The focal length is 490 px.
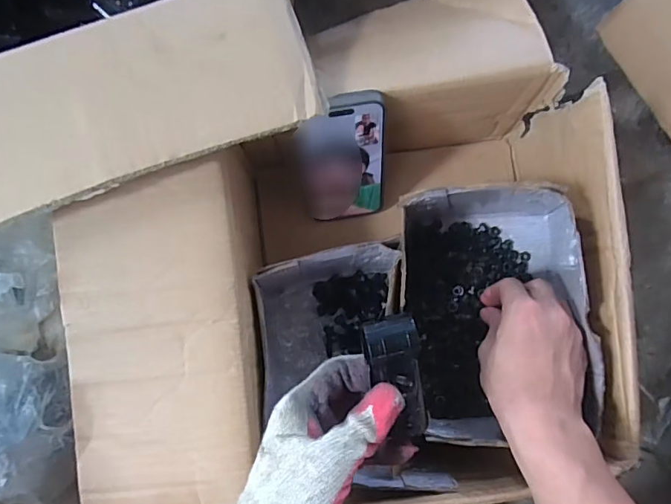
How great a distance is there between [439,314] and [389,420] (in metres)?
0.17

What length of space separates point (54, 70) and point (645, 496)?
697 mm

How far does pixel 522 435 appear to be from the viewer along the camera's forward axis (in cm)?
33.8

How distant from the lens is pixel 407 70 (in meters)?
0.40

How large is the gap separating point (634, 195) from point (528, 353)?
25.9 cm

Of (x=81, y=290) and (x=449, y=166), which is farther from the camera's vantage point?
(x=449, y=166)

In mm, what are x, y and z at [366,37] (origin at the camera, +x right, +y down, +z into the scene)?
(28, -186, 445)

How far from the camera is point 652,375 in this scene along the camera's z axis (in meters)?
0.50

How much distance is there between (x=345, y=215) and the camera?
0.51 metres

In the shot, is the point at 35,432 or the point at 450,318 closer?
the point at 35,432

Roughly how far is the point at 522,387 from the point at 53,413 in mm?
365

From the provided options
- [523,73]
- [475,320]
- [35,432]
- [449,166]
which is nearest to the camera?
[35,432]

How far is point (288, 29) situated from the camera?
0.38 m

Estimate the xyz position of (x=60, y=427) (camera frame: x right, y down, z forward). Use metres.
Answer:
(-0.214, 0.138, 0.378)

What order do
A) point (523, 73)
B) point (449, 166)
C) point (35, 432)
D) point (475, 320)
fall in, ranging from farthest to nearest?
point (449, 166) > point (475, 320) > point (523, 73) > point (35, 432)

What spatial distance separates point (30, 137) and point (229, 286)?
18.1 centimetres

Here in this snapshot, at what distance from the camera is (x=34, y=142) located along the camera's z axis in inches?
14.56

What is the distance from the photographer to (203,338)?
36.8 centimetres

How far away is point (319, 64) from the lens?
420mm

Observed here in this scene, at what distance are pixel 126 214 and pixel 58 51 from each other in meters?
0.13

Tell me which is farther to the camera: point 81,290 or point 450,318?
point 450,318

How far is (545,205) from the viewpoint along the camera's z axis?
472mm

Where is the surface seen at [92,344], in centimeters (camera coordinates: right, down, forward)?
(-18.6, 7.2, 37.6)
